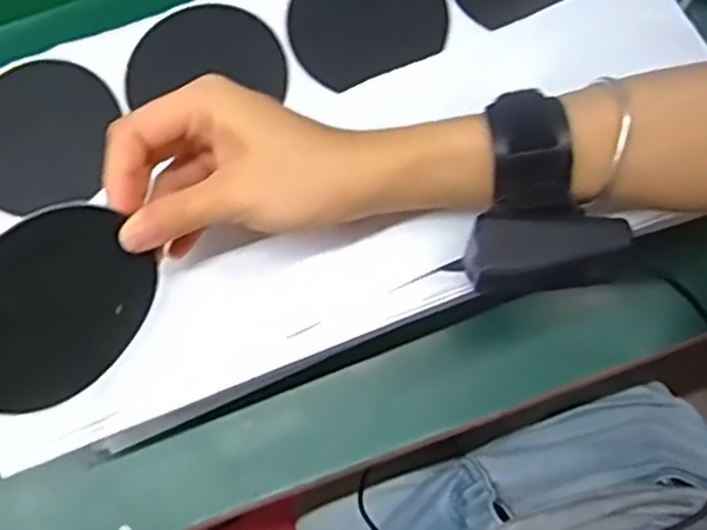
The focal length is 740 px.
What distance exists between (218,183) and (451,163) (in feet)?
0.34

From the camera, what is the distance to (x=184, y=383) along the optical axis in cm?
37.6

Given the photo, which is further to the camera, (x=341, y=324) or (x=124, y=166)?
(x=341, y=324)

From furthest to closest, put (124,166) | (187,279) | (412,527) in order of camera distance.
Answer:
(412,527) > (187,279) > (124,166)

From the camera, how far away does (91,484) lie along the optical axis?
43.7 cm

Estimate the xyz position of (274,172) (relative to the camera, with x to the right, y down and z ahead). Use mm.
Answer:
(-34, -40, 324)

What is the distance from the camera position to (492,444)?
561 millimetres

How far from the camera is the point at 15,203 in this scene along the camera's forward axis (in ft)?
1.41

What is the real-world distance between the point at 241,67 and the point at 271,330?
162 millimetres

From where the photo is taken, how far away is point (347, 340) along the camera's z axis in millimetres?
387

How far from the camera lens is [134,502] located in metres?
0.45

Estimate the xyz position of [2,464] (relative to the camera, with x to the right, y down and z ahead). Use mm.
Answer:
(-174, 100, 375)

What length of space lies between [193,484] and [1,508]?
11.0cm

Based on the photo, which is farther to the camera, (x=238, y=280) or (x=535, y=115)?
(x=238, y=280)

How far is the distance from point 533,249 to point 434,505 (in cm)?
28.4

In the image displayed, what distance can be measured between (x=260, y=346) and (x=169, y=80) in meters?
0.17

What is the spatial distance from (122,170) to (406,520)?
341mm

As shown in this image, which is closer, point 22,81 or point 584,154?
point 584,154

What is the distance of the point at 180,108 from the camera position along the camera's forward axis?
316 millimetres

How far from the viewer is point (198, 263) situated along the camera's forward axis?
0.38 metres

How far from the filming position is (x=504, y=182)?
32.5cm

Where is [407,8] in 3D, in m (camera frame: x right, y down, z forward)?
(0.032, -0.152, 0.438)

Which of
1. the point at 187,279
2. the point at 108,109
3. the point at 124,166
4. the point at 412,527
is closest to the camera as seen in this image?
the point at 124,166
